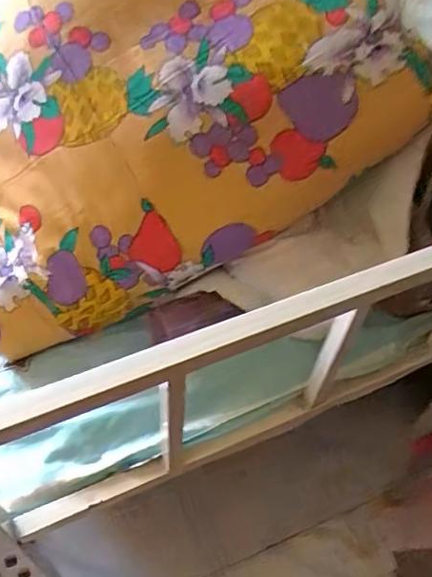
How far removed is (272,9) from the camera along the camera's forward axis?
67.2 cm

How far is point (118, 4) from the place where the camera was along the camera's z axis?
726 mm

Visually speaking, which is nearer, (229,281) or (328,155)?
(328,155)

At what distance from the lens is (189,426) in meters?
0.684

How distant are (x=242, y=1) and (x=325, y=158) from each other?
205mm

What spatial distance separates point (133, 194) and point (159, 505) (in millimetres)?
648

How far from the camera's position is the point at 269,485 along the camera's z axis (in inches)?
42.39

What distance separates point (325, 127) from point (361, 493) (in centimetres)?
74.9

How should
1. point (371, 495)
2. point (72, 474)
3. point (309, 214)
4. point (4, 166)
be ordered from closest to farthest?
point (72, 474), point (4, 166), point (309, 214), point (371, 495)

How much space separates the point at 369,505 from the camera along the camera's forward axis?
107.5 cm

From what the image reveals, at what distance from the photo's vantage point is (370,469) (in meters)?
1.098

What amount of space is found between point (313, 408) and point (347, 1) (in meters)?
0.485

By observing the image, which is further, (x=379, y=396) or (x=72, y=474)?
(x=379, y=396)

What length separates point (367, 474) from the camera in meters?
1.094

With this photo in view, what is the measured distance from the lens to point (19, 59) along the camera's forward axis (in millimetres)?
711

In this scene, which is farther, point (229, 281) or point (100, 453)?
point (229, 281)

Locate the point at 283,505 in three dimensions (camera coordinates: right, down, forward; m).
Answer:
(0.136, 0.440, 1.067)

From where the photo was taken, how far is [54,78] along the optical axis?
68.9 centimetres

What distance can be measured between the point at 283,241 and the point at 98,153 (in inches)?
10.48

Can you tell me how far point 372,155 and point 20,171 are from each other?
441mm

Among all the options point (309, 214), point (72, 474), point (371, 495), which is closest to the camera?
point (72, 474)

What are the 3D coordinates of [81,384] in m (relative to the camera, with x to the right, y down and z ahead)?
(-0.111, 0.081, 0.441)

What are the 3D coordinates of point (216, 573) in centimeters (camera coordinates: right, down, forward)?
(0.1, 55.3, 100.2)
